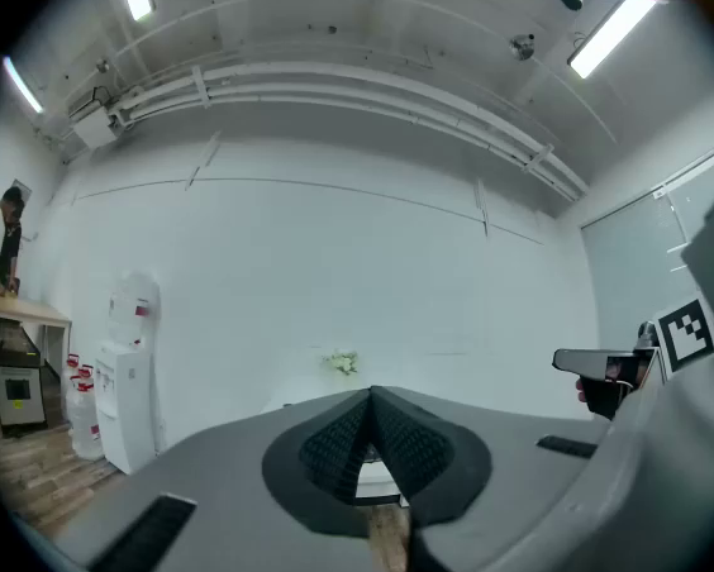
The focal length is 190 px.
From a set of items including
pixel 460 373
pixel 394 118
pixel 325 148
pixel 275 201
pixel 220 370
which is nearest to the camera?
pixel 220 370

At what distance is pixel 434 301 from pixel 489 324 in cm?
50.2

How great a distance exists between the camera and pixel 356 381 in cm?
104.0

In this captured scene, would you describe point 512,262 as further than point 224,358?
Yes

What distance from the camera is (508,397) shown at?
1.091 metres

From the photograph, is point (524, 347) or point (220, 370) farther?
point (524, 347)

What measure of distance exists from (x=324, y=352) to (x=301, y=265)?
1.804ft

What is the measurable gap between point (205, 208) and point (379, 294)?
1445 millimetres

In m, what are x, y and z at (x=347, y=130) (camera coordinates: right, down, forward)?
(-0.119, -1.517, 1.574)

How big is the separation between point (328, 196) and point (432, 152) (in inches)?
49.20

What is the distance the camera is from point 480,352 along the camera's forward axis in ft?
3.824

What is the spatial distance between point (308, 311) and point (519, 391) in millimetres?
1744

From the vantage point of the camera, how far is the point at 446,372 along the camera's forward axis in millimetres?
1105

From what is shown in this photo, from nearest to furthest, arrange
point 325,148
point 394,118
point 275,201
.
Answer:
point 275,201
point 325,148
point 394,118

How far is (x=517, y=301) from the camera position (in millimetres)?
1312

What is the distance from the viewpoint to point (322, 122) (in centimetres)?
157.7

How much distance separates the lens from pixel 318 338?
1.082 meters

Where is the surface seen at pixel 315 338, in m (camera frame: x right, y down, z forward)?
(-0.240, 0.304, 1.080)

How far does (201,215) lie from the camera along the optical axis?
1.189 m

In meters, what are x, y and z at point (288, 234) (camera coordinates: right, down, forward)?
(-0.461, -0.340, 1.223)

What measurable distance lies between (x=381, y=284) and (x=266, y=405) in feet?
3.309

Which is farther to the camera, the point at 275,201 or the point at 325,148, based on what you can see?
the point at 325,148

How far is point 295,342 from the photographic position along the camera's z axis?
1061mm
